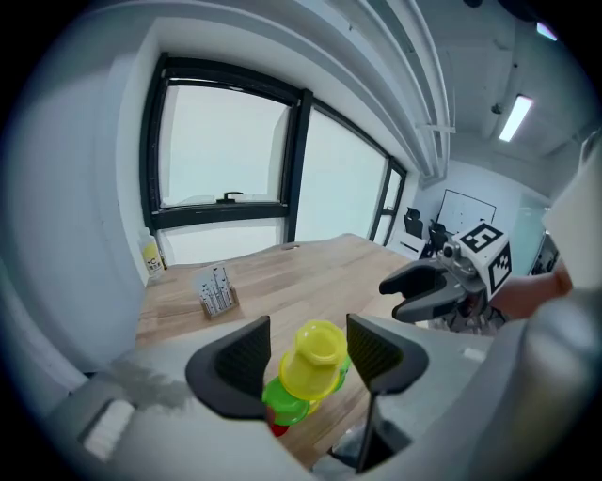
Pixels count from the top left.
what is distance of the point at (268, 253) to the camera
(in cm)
71.5 centimetres.
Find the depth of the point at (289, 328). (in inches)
13.8 inches.
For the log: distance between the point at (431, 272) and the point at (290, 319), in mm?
356 millimetres.
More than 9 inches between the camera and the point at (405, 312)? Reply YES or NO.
NO.
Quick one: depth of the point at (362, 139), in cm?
129.9 centimetres.
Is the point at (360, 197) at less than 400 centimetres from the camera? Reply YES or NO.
YES.
